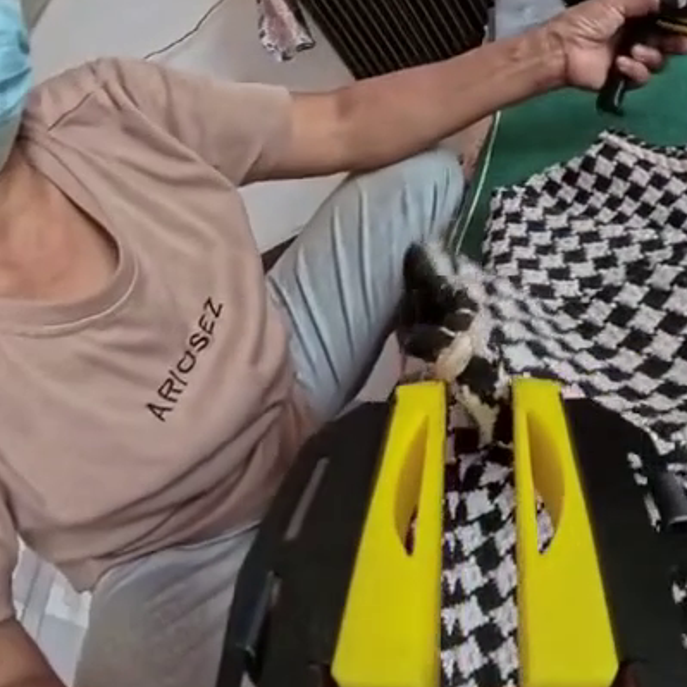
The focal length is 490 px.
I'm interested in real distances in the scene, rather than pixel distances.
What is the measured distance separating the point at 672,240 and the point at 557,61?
217 mm

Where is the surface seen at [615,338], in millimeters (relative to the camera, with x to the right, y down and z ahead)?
(165, -7, 267)

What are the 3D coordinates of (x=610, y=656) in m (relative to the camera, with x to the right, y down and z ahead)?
(0.035, 0.043, 0.051)

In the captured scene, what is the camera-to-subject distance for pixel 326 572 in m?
0.075

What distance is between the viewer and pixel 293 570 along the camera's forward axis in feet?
0.252

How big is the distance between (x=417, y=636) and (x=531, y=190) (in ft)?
1.393

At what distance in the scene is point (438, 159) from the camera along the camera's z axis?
580 millimetres

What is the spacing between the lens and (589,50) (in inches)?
14.37

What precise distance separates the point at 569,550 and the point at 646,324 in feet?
0.814

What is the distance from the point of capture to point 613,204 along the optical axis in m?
0.348

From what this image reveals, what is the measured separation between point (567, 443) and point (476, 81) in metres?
0.450

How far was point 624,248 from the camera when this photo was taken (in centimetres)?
30.7

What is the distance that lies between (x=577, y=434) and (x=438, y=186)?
1.742 ft

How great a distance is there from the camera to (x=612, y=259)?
30.7cm

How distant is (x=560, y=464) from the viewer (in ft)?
0.278

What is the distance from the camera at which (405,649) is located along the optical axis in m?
0.061

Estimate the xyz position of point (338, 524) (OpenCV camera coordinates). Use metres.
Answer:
(-0.002, 0.032, 0.083)
